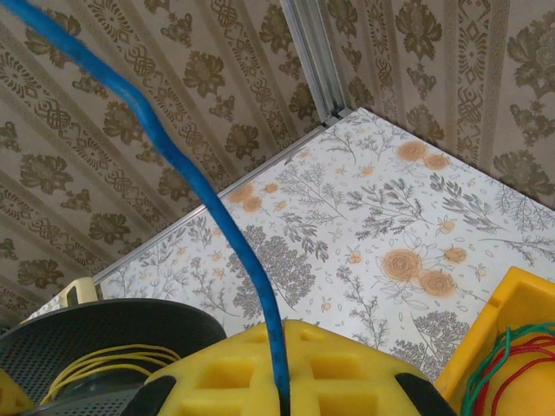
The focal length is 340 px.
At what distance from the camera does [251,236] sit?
0.48 metres

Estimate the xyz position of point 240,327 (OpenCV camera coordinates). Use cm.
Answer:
(-4.6, 14.0, 39.6)

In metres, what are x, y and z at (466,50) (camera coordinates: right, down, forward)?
(0.183, -0.155, 0.330)

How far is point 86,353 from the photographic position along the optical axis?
257mm

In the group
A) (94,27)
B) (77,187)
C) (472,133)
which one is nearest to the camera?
(472,133)

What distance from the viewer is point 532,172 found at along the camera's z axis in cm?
34.7

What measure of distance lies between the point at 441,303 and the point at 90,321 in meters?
0.31

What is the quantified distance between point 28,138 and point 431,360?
1.861 ft

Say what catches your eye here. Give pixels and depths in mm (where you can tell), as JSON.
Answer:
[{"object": "yellow bin", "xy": [512, 338], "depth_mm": 261}, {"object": "blue cable", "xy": [217, 208]}]

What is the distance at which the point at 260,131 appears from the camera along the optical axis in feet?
2.05

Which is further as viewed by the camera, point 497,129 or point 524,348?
point 497,129

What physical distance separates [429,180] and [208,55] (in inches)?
14.52

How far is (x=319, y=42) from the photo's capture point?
0.55 m

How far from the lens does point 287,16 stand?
52.8 cm

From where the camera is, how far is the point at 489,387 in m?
0.27

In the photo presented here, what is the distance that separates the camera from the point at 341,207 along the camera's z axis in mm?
456

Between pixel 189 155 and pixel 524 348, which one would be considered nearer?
pixel 524 348

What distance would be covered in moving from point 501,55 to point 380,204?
20.1 centimetres
